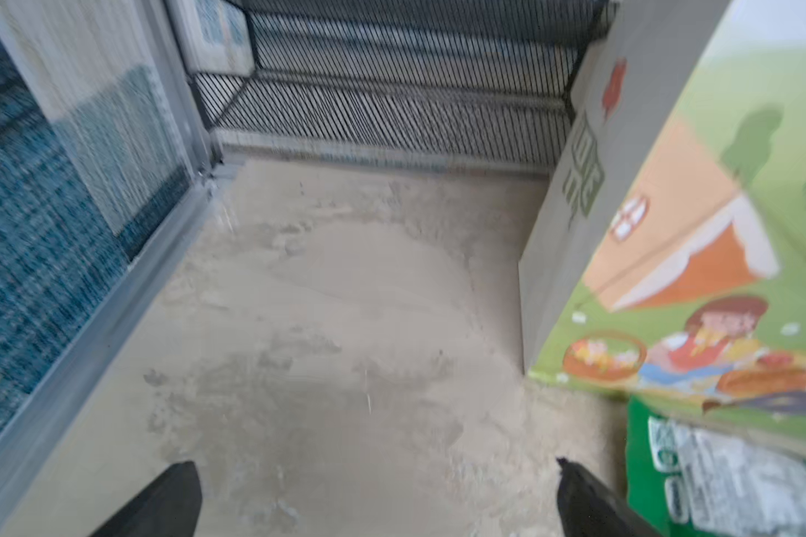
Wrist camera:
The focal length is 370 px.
Input: Q: lateral offset of the green packet at pixel (750, 508) from the end effector's fingertips. Report lengths in m.
Output: It's 0.191 meters to the right.
Input: What distance along the pointing axis separates the jaws from the green packet at pixel (750, 508) in m?
Output: 0.053 meters forward.
